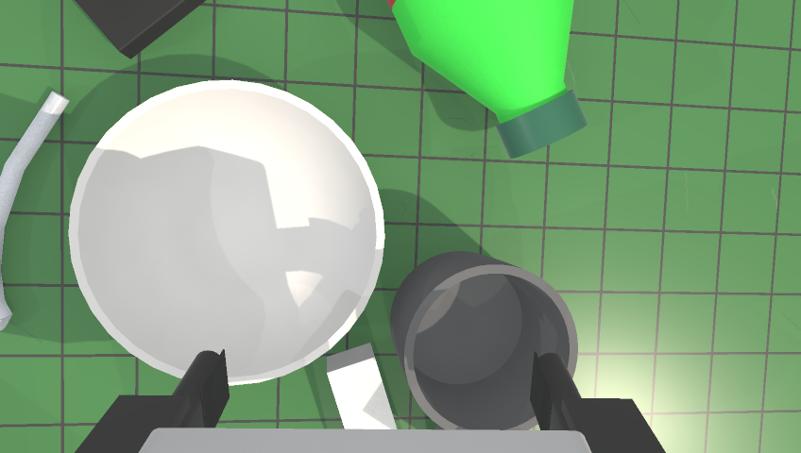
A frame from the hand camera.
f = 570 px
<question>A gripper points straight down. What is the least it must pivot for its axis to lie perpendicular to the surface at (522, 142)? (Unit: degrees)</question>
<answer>Approx. 53 degrees.</answer>
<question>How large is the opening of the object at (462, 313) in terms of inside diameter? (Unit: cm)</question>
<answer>Approx. 5.4 cm.</answer>
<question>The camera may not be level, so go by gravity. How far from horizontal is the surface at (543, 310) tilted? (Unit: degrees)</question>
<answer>Approx. 89 degrees.</answer>
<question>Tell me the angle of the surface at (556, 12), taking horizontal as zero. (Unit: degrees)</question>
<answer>Approx. 39 degrees.</answer>
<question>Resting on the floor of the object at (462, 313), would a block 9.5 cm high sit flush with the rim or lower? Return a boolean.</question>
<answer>False</answer>
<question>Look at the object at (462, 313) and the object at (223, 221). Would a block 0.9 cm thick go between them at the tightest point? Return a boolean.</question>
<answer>True</answer>
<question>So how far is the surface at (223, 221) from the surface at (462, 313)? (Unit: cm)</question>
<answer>Approx. 10.3 cm.</answer>
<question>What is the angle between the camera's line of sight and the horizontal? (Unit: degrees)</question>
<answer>Approx. 81 degrees.</answer>
